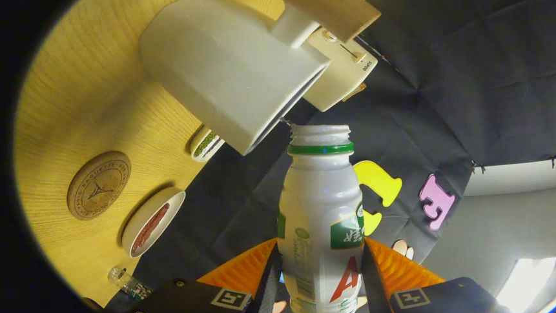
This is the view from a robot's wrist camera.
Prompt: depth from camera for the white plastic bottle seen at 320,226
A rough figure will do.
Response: Seen from the camera, the white plastic bottle seen at 320,226 lies at a depth of 10 cm.

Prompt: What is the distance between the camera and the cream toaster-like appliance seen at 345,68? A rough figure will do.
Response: Seen from the camera, the cream toaster-like appliance seen at 345,68 lies at a depth of 38 cm.

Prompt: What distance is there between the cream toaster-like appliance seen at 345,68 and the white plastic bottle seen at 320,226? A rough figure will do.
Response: The distance separating the cream toaster-like appliance seen at 345,68 and the white plastic bottle seen at 320,226 is roughly 38 cm.

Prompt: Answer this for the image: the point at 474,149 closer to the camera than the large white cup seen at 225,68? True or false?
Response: false

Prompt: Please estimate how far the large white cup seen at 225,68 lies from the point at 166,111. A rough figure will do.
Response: From the large white cup seen at 225,68 to the point at 166,111 it is 15 cm.

